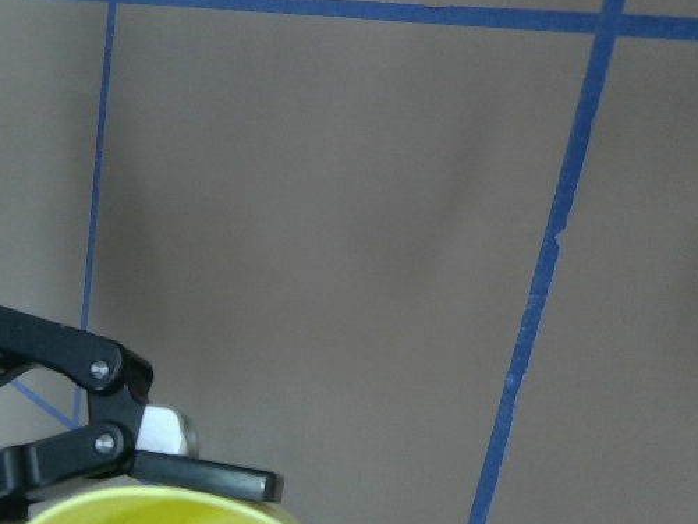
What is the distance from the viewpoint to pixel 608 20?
1.032 feet

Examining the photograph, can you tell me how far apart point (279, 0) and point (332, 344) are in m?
0.233

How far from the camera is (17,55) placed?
24.71 inches

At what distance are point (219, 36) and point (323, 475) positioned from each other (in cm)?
32.2

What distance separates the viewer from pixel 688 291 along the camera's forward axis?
0.998ft

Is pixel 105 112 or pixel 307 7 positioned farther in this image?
pixel 105 112

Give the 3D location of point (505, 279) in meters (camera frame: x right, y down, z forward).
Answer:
(0.085, 0.010, 0.355)

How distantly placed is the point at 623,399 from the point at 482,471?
0.093m

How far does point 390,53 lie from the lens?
385 millimetres

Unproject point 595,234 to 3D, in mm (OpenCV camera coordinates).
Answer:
(123, -14, 326)

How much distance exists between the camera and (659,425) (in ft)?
1.037

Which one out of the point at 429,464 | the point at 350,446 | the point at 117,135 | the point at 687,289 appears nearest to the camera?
the point at 687,289

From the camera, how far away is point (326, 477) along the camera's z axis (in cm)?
44.1

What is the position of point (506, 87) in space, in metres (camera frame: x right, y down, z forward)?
(0.084, -0.093, 0.346)

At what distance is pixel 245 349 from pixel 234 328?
0.73 inches

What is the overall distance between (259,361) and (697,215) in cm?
29.7

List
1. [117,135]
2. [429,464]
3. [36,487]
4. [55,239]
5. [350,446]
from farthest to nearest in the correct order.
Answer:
[55,239]
[117,135]
[350,446]
[429,464]
[36,487]

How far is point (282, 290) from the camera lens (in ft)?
1.479

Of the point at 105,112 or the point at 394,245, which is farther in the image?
the point at 105,112

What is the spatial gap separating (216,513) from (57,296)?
48.9cm

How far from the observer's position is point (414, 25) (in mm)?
375

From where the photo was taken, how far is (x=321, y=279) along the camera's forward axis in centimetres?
43.0
